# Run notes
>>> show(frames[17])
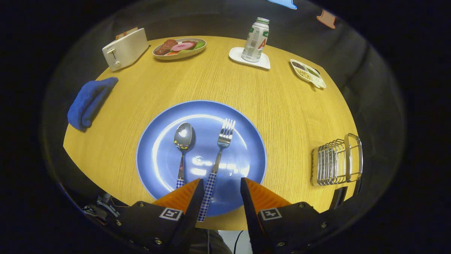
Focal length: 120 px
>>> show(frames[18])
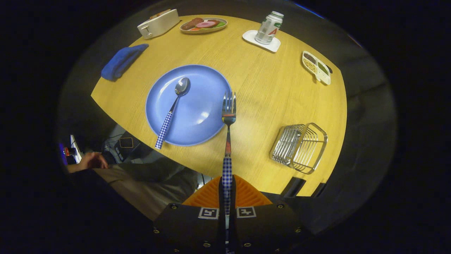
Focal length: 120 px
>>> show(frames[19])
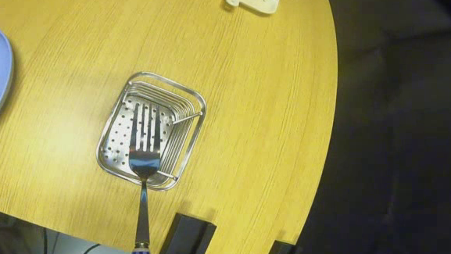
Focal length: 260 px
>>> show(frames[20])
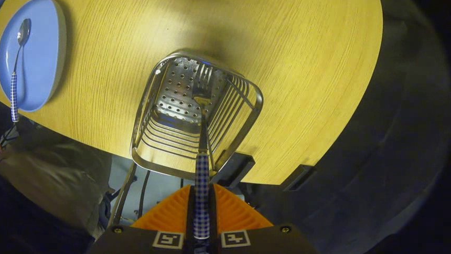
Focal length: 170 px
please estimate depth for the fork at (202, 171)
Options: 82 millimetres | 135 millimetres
135 millimetres

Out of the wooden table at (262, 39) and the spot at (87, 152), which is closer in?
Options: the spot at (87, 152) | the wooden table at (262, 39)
the wooden table at (262, 39)

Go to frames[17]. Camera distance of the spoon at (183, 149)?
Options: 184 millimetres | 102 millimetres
184 millimetres

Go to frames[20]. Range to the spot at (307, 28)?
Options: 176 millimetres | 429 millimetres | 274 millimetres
176 millimetres

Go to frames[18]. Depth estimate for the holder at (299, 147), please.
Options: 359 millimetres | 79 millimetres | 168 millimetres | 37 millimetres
168 millimetres

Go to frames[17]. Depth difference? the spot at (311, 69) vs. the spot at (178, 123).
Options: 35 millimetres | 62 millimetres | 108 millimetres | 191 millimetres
191 millimetres

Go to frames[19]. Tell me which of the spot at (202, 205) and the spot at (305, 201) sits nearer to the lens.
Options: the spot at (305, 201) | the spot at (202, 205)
the spot at (202, 205)

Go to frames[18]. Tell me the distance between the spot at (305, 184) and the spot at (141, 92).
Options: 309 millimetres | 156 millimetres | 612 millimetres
612 millimetres

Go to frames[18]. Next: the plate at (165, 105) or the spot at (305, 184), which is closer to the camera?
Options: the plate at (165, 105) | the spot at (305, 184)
the plate at (165, 105)

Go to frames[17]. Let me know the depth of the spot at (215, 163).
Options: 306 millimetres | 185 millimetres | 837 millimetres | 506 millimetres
185 millimetres

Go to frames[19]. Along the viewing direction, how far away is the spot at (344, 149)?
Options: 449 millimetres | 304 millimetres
449 millimetres

